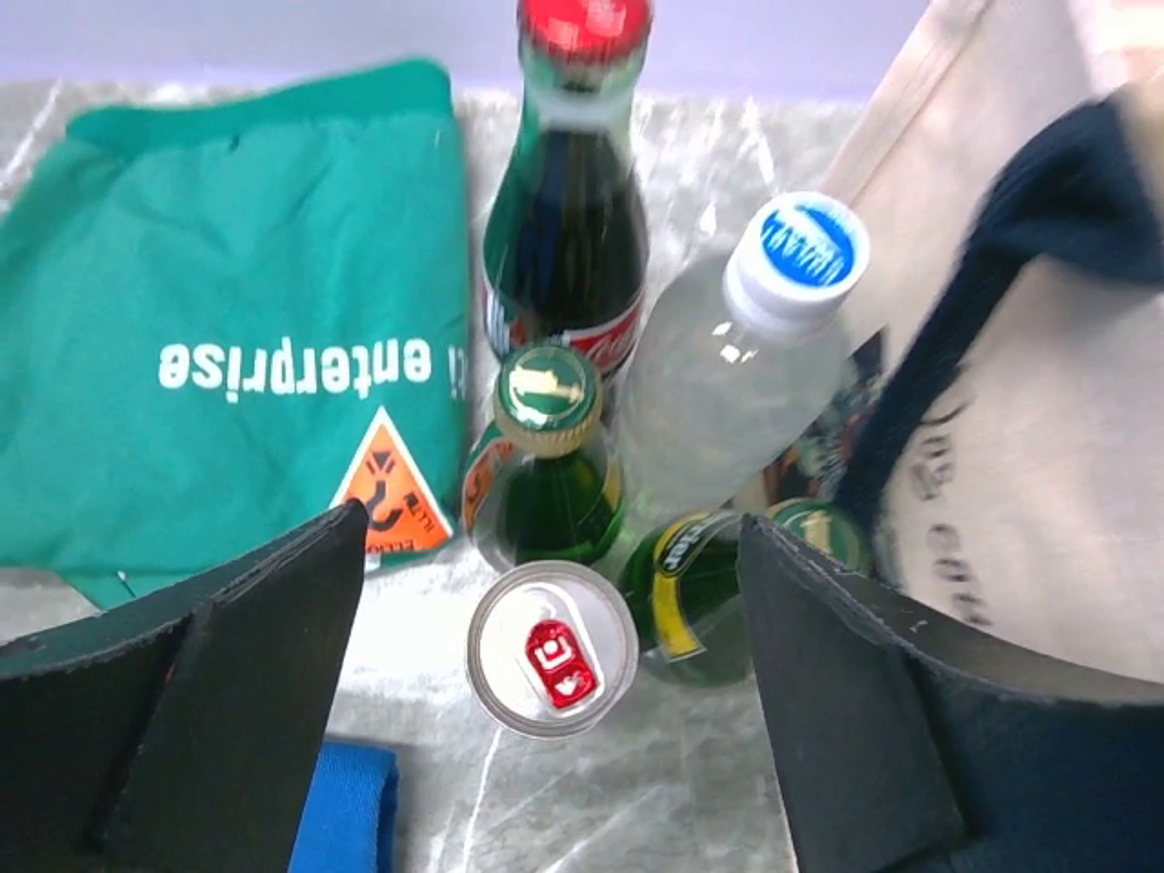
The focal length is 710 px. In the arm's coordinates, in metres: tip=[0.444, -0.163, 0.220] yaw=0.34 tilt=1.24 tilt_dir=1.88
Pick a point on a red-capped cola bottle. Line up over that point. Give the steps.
Red-capped cola bottle: at (570, 184)
Spot straight below the gripper: (540, 582)
Error right in the image ≈ 0.003 m
Error up in the image ≈ 0.089 m
Image right, in the arm's axes = (cos(yaw), sin(yaw)) = (cos(0.34), sin(0.34)) = (0.943, 0.333)
Image up, in the arm's axes = (-sin(yaw), cos(yaw)) = (-0.333, 0.943)
Move = error right × image right + error up × image up = 0.003 × (0.943, 0.333) + 0.089 × (-0.333, 0.943) = (-0.027, 0.085) m
Goal = tip + move = (0.444, -0.163) + (-0.027, 0.085) = (0.417, -0.078) m
Distance to move = √((-0.027)² + 0.085²) = 0.089 m
Lined up before the move (within 0.02 m)? 0.089 ≥ 0.02, so no
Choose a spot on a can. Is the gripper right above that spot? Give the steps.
Can: at (551, 650)
Spot straight below the gripper: (540, 582)
Error right in the image ≈ 0.004 m
Error up in the image ≈ -0.021 m
Image right, in the arm's axes = (cos(yaw), sin(yaw)) = (cos(0.34), sin(0.34)) = (0.943, 0.333)
Image up, in the arm's axes = (-sin(yaw), cos(yaw)) = (-0.333, 0.943)
Move = error right × image right + error up × image up = 0.004 × (0.943, 0.333) + (-0.021) × (-0.333, 0.943) = (0.011, -0.018) m
Goal = tip + move = (0.444, -0.163) + (0.011, -0.018) = (0.455, -0.181) m
Distance to move = √(0.011² + (-0.018)²) = 0.021 m
Lined up (within 0.02 m)? 0.021 ≥ 0.02, so no
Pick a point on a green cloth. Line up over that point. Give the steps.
Green cloth: at (219, 364)
Spot straight below the gripper: (540, 582)
Error right in the image ≈ -0.144 m
Error up in the image ≈ 0.105 m
Image right, in the arm's axes = (cos(yaw), sin(yaw)) = (cos(0.34), sin(0.34)) = (0.943, 0.333)
Image up, in the arm's axes = (-sin(yaw), cos(yaw)) = (-0.333, 0.943)
Move = error right × image right + error up × image up = -0.144 × (0.943, 0.333) + 0.105 × (-0.333, 0.943) = (-0.171, 0.051) m
Goal = tip + move = (0.444, -0.163) + (-0.171, 0.051) = (0.273, -0.112) m
Distance to move = √((-0.171)² + 0.051²) = 0.178 m
Lined up before the move (within 0.02 m)? 0.178 ≥ 0.02, so no
